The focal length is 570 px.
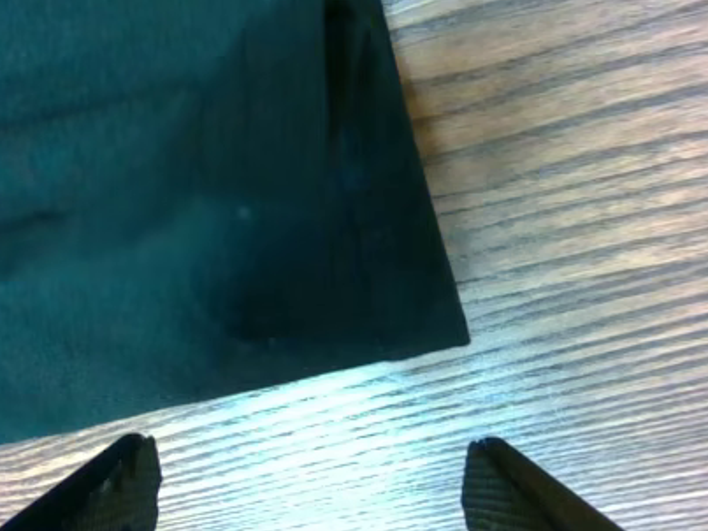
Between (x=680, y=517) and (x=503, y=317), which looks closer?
(x=503, y=317)

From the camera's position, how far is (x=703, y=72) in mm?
123

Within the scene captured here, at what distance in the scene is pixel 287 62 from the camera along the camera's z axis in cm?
12.3

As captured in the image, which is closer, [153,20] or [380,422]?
[153,20]

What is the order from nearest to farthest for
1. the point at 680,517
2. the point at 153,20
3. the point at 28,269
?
the point at 153,20 < the point at 28,269 < the point at 680,517

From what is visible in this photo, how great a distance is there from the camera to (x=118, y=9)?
118 millimetres

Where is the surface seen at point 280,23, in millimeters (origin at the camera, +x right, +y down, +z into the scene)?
(-16, -51, 119)

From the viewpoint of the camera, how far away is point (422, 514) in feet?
0.570

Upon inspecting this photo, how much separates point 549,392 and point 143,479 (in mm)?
108

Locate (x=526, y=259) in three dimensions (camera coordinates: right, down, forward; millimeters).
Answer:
(41, -2, 141)

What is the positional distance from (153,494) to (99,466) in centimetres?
2.4

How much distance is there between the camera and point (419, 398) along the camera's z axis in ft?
0.515

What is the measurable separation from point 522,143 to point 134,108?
0.088 m

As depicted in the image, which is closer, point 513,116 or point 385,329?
point 513,116

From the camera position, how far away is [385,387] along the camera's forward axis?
156mm

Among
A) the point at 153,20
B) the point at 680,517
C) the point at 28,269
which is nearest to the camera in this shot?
the point at 153,20

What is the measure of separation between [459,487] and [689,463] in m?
0.062

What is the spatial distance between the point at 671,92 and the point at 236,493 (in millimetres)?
155

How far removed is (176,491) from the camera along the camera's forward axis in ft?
0.567

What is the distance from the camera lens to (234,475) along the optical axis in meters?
0.169

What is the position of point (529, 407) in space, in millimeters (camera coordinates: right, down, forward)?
(47, 38, 157)

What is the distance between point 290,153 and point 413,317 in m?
0.052

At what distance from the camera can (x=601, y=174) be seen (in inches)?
5.20
